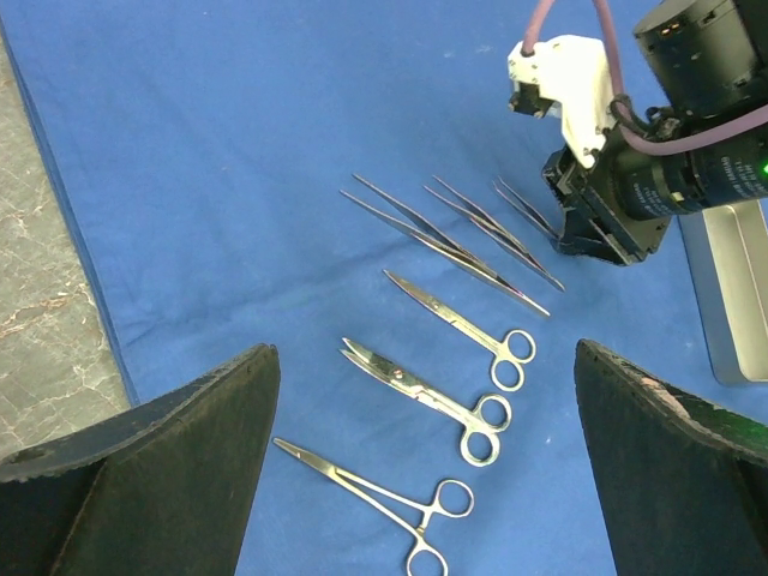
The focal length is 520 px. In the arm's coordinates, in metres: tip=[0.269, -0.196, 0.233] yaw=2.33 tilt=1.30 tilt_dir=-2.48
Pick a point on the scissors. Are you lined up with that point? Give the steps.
Scissors: at (340, 477)
Where the gripper would land if lowered straight down: (320, 440)
Error right in the picture ≈ 0.014 m
Error up in the picture ≈ -0.023 m
Picture right, in the arm's axes = (cos(yaw), sin(yaw)) = (cos(2.33), sin(2.33)) = (-0.688, 0.725)
Picture up, in the arm's axes = (-sin(yaw), cos(yaw)) = (-0.725, -0.688)
Move = error right * picture right + error up * picture up = 0.014 * (-0.688, 0.725) + (-0.023) * (-0.725, -0.688) = (0.007, 0.026) m
Goal = tip + move = (0.269, -0.196) + (0.007, 0.026) = (0.276, -0.170) m
Distance to move = sqrt(0.007^2 + 0.026^2) = 0.027 m
Lined up (within 0.02 m)? 0.027 >= 0.02, so no
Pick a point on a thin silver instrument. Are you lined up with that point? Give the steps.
Thin silver instrument: at (499, 348)
Where the gripper would land if lowered straight down: (320, 440)
Error right in the picture ≈ 0.132 m
Error up in the picture ≈ 0.073 m
Picture right, in the arm's axes = (cos(yaw), sin(yaw)) = (cos(2.33), sin(2.33)) = (-0.688, 0.725)
Picture up, in the arm's axes = (-sin(yaw), cos(yaw)) = (-0.725, -0.688)
Move = error right * picture right + error up * picture up = 0.132 * (-0.688, 0.725) + 0.073 * (-0.725, -0.688) = (-0.144, 0.045) m
Goal = tip + move = (0.269, -0.196) + (-0.144, 0.045) = (0.125, -0.151) m
Distance to move = sqrt((-0.144)^2 + 0.045^2) = 0.151 m
Lined up (within 0.02 m)? 0.151 >= 0.02, so no
